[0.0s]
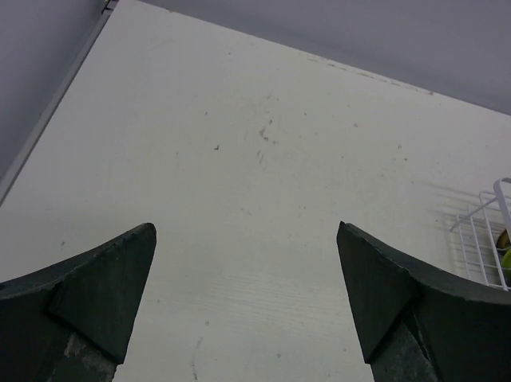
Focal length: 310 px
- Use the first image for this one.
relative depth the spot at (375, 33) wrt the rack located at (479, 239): 3.4 in
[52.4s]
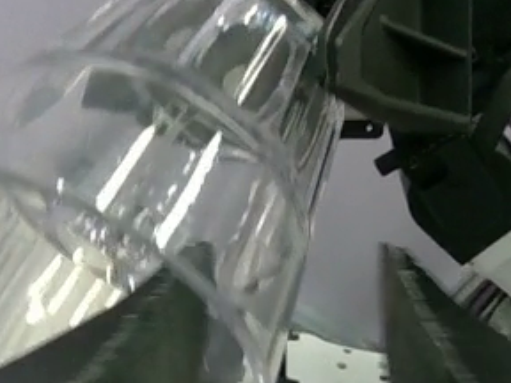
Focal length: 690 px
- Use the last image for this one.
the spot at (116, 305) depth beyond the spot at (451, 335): 0.8 in
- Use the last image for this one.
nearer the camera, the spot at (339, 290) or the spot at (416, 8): The spot at (416, 8)
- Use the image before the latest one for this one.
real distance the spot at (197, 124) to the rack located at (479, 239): 19.9 in
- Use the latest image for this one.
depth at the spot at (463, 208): 13.1 in
